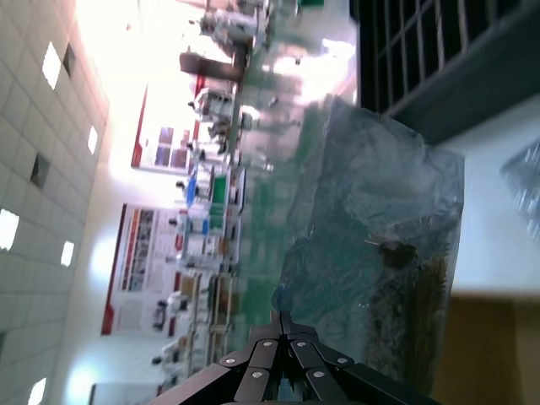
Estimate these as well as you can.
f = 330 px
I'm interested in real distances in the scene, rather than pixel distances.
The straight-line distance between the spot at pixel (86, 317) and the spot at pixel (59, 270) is 1.2 metres.
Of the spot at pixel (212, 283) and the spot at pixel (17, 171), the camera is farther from the spot at pixel (212, 283).
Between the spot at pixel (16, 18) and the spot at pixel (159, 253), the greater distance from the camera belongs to the spot at pixel (159, 253).
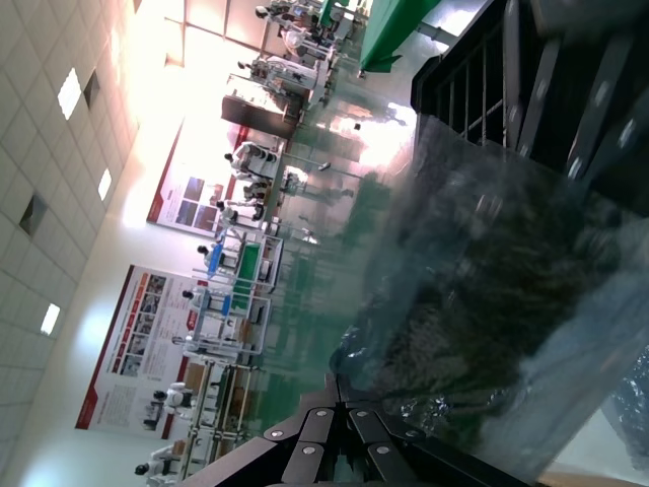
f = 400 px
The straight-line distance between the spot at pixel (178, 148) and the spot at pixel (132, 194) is 1.2 metres.
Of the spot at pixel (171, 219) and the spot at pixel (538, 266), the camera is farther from the spot at pixel (171, 219).
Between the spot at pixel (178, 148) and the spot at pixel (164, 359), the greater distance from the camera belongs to the spot at pixel (178, 148).
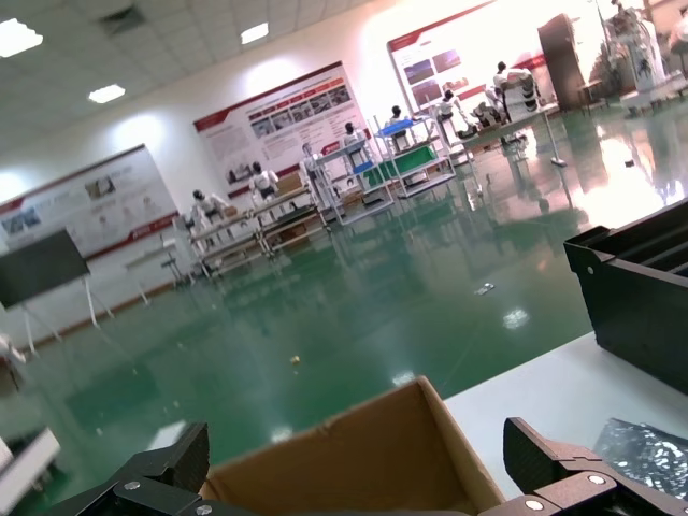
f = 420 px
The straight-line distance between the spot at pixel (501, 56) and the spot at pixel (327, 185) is 3.6 metres.
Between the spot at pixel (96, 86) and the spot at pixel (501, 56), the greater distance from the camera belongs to the spot at pixel (501, 56).
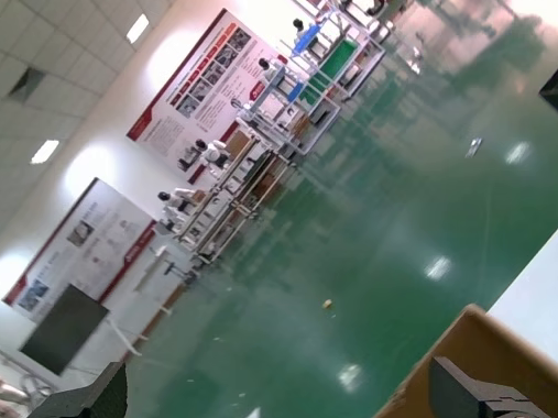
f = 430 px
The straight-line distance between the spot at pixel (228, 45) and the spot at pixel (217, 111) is 1.1 metres.
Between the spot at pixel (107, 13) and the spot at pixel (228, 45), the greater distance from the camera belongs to the spot at pixel (228, 45).
